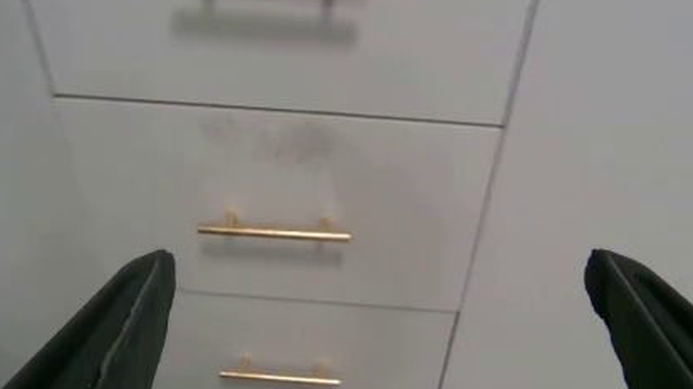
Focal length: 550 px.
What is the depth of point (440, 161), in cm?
49.4
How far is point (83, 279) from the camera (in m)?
0.602
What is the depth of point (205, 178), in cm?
51.4
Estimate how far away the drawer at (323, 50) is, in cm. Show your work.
True size ≈ 38.1 cm
Endpoints: (46, 50), (517, 50)
Apparent size = 517 - 46 = 471 px
Distance from the camera = focal length * true size / apparent size = 550 * 38.1 / 471 = 44.5 cm
